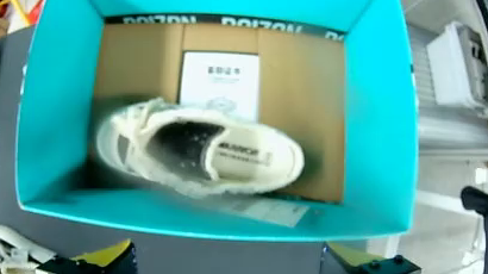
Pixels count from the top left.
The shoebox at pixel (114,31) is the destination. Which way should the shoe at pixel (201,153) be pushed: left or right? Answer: left
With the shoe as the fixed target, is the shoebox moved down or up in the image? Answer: down
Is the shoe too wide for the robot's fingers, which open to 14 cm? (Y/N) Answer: N.
